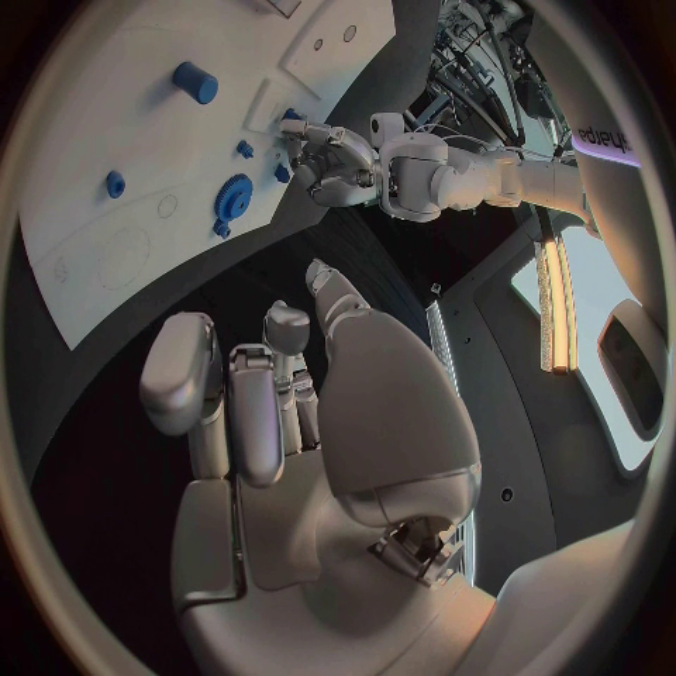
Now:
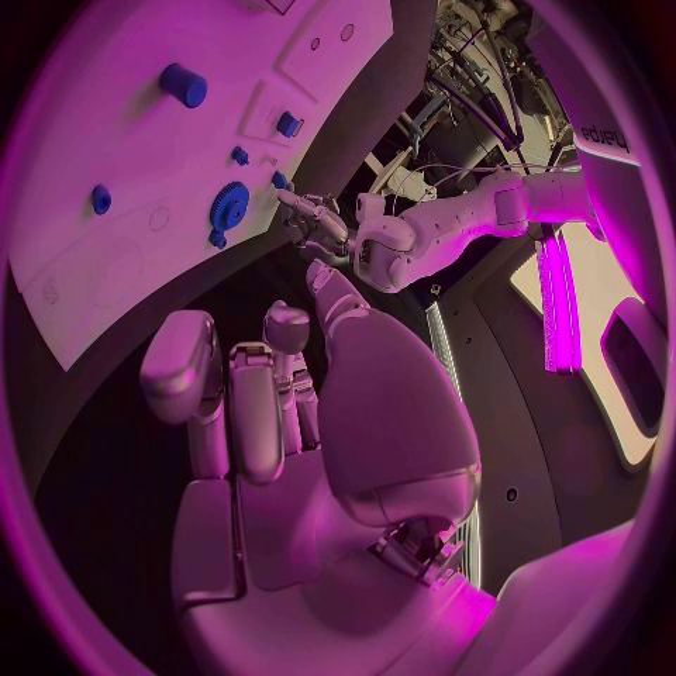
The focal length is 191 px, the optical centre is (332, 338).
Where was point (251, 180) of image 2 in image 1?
[255, 173]
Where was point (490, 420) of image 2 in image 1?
[488, 420]
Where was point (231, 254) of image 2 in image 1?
[235, 243]
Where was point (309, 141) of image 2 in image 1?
hidden
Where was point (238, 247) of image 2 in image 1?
[242, 237]
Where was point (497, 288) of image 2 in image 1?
[497, 289]
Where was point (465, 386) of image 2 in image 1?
[464, 386]
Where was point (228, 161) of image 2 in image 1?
[234, 154]
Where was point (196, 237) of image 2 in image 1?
[201, 226]
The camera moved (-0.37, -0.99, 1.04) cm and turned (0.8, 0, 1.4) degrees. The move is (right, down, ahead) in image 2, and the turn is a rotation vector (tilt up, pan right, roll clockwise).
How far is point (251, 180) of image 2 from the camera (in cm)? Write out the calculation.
In image 1: (255, 173)
Lens distortion: too large to triangulate
Depth: about 21.7 cm
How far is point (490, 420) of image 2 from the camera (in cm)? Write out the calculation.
In image 1: (488, 420)
Lens distortion: too large to triangulate
Depth: about 117.7 cm
